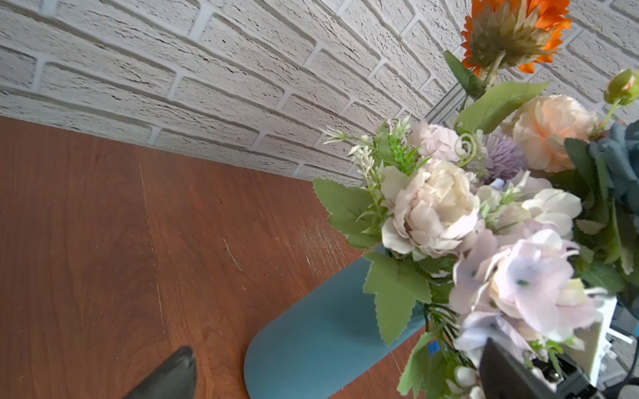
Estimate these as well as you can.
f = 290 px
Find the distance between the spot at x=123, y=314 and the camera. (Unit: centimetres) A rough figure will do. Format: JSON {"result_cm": 30}
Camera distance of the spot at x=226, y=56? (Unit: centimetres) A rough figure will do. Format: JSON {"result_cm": 44}
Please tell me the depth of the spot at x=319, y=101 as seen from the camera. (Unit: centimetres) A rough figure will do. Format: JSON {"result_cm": 58}
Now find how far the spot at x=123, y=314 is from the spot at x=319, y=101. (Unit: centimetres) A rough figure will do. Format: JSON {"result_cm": 45}
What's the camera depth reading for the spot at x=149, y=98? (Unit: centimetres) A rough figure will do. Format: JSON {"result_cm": 43}
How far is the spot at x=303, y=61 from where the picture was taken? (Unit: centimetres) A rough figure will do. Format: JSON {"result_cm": 50}
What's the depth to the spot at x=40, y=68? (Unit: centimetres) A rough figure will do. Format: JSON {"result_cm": 36}
